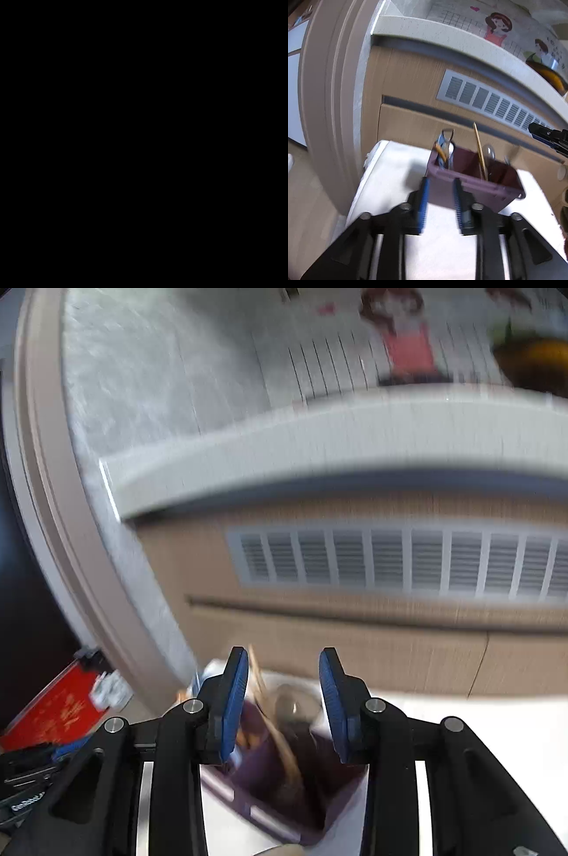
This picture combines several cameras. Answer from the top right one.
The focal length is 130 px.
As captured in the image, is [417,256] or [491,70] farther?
[491,70]

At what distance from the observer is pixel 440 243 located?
17.2 centimetres

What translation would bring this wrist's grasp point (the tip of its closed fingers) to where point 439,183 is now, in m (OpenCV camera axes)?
(0.006, 0.027, 0.068)

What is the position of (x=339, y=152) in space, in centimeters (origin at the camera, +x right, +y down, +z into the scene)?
(-22.3, 2.9, 27.6)

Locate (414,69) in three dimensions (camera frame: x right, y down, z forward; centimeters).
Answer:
(-3.6, -16.9, 28.5)

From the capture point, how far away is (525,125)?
1.101ft

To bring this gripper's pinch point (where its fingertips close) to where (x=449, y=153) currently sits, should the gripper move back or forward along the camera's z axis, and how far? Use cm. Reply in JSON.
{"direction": "forward", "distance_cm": 10.1}

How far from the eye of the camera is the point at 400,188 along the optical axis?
0.820 ft

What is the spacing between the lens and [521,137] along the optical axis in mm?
361

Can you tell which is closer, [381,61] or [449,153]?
[449,153]

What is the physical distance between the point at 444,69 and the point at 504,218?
0.31 meters

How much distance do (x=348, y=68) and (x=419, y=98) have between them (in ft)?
0.61

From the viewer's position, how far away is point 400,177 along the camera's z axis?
0.893 feet

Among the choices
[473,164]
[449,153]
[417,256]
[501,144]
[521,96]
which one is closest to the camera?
[417,256]

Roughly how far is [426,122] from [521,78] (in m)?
0.28

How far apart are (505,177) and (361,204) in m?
0.29

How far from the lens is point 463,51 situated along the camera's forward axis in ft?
0.77

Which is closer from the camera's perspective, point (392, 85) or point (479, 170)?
point (479, 170)

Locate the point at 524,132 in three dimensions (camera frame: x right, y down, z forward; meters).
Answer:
(0.314, -0.028, 0.349)

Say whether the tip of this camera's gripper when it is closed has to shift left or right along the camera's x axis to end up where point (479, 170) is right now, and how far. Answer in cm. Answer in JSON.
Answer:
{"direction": "right", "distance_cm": 8.9}

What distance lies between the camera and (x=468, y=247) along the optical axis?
0.17 m

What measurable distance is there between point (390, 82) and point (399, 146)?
0.17m

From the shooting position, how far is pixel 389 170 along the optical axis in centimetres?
27.7

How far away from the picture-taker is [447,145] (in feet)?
0.75

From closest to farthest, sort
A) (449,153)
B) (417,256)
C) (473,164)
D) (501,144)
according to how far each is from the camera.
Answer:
(417,256)
(449,153)
(473,164)
(501,144)

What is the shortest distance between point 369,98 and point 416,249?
1.184 ft

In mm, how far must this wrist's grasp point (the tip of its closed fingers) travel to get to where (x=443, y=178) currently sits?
53
